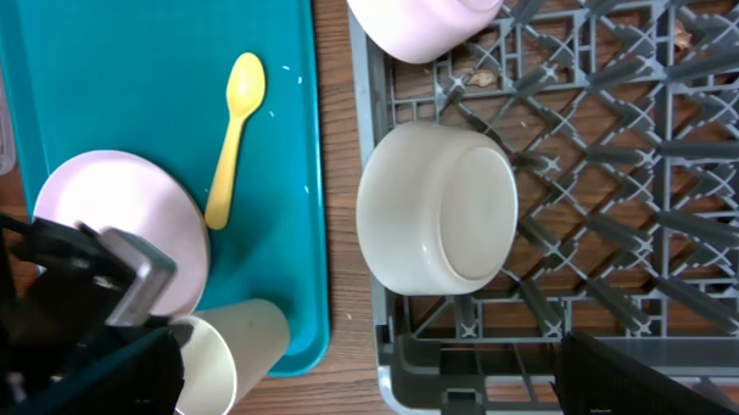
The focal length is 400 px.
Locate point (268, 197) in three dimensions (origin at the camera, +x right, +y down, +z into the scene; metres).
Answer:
(-0.092, -0.009, 0.361)

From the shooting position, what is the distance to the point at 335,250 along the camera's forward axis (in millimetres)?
361

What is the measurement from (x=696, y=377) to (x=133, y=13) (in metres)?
0.532

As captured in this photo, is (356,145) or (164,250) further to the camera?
(164,250)

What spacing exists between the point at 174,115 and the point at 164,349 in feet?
1.067

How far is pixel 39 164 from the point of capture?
38.8 centimetres

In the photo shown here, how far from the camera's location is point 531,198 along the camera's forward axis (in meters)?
0.325

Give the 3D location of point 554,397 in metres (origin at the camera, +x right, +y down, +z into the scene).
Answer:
(0.124, 0.128, 0.265)

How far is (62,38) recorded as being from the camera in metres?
0.366

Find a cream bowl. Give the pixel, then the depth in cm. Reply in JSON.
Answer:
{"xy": [438, 208], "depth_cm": 21.1}

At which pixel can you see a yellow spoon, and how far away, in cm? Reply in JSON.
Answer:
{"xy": [234, 135], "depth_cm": 34.4}

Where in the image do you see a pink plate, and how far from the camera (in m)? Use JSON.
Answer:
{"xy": [122, 214], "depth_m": 0.384}

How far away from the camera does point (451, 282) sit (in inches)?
8.88

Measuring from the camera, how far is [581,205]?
1.044ft

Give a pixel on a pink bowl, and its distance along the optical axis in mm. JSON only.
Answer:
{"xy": [420, 20], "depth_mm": 217}

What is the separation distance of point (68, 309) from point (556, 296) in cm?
33.7

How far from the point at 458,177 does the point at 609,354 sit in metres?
0.147

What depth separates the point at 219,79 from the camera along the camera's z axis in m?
0.349

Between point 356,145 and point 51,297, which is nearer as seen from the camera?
point 51,297

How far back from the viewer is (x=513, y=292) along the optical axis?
0.334 m

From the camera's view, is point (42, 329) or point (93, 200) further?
point (93, 200)
